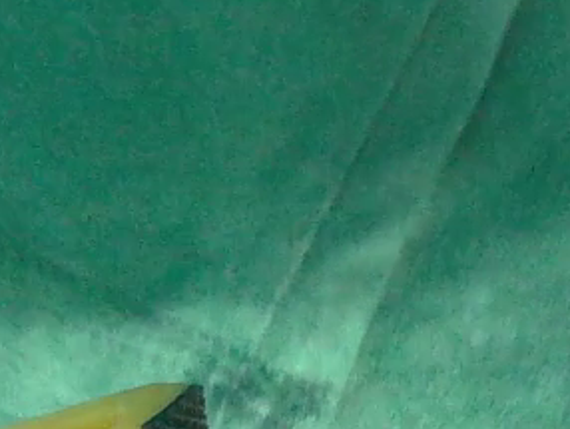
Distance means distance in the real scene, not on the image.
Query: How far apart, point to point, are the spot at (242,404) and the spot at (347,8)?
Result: 2.5 inches
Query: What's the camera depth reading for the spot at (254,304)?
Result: 4.6 inches
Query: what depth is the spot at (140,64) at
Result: 4.1 inches
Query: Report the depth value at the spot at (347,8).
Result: 3.8 inches
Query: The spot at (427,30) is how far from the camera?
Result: 3.8 inches
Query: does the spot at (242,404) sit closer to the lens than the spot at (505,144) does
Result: Nope
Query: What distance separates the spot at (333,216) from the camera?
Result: 4.3 inches
